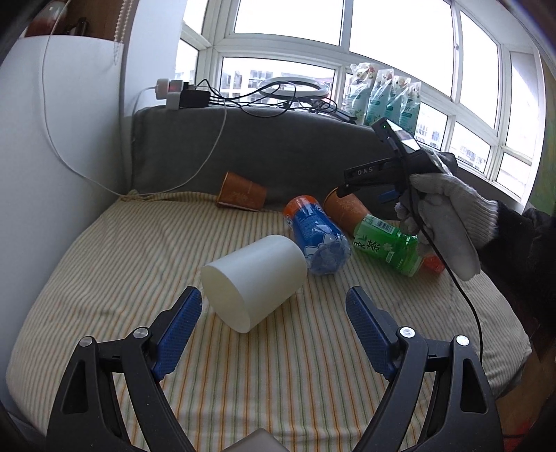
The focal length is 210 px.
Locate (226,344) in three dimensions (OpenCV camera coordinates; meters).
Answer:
(-0.046, 0.109, 0.182)

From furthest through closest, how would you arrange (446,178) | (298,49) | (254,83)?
1. (254,83)
2. (298,49)
3. (446,178)

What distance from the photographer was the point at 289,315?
0.733 ft

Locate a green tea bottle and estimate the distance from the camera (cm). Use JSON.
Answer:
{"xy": [386, 243], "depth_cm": 29.1}

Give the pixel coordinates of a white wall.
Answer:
(75, 104)

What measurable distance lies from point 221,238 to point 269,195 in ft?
0.548

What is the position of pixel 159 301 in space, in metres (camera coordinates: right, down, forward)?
(-0.130, 0.079, 0.208)

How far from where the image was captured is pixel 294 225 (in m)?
0.312

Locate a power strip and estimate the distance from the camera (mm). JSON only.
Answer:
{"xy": [181, 94], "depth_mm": 353}

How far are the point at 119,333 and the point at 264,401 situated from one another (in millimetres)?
159

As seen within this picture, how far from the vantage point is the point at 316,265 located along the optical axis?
0.264 metres

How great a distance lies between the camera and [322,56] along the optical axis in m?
0.844

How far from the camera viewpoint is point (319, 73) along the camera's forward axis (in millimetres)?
940

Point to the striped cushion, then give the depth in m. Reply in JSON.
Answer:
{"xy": [104, 264], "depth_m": 0.232}

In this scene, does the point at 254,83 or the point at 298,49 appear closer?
the point at 298,49

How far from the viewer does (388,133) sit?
233mm

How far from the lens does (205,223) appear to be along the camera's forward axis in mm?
351

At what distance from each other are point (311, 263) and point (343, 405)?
0.171 m

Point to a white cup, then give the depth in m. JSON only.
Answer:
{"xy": [255, 280], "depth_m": 0.179}

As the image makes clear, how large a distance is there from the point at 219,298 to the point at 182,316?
0.108 meters

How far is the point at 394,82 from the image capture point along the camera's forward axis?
0.479m

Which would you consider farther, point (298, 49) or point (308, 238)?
point (298, 49)
